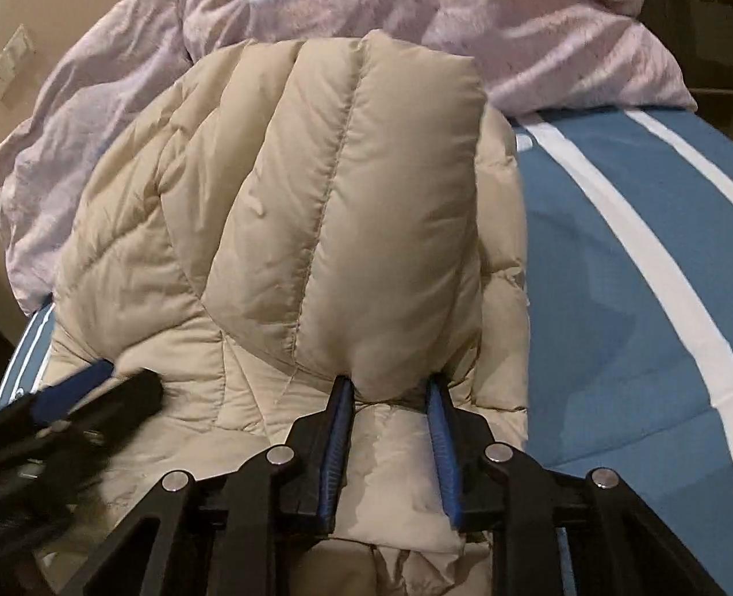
What's the z-distance of pixel [618, 337] from the camera?
a) 0.066 meters
b) 0.139 meters
c) 0.032 meters
d) 0.015 meters
b) 0.139 meters
Let me check the distance from pixel [652, 77] to pixel [437, 566].
a) 0.275 meters
b) 0.455 meters
b) 0.455 meters
Depth comparison between pixel [329, 184] and pixel [652, 77]: which is farther?
a) pixel [329, 184]
b) pixel [652, 77]
b) pixel [652, 77]
